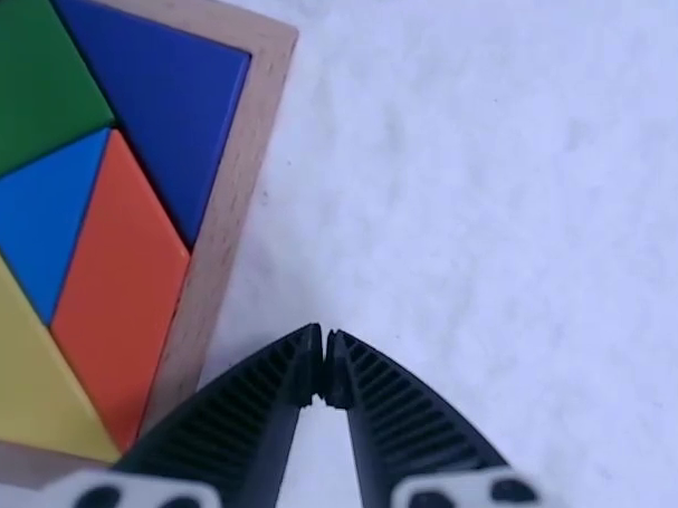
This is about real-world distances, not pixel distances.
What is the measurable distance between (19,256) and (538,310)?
130 mm

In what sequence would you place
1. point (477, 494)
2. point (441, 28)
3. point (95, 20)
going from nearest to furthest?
point (477, 494) → point (95, 20) → point (441, 28)

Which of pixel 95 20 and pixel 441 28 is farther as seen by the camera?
pixel 441 28

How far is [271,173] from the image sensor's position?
0.427ft

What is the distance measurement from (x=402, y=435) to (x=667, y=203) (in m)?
0.11

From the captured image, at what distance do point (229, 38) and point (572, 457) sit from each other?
0.14 metres

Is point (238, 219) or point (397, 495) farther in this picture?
point (238, 219)

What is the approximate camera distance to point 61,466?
11.5cm

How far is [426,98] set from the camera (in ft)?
0.45

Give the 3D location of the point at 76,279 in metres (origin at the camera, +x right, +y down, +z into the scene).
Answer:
(-0.059, 0.006, 0.114)

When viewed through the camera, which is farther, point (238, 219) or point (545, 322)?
point (545, 322)

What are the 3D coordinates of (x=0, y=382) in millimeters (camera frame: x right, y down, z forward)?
(-75, 28, 112)

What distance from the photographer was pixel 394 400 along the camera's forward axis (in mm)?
97

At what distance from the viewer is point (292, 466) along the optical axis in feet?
0.42

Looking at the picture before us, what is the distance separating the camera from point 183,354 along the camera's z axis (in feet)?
0.39

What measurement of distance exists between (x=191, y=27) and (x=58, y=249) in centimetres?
5.9

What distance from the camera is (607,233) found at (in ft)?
0.47

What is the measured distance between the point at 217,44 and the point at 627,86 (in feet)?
0.38

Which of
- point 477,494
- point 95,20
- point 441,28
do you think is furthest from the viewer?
point 441,28

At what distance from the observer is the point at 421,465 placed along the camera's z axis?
0.266 feet

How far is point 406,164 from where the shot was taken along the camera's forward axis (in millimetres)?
136

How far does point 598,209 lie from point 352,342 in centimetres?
8.2

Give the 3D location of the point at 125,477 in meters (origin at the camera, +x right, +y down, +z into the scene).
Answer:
(-0.032, 0.033, 0.076)
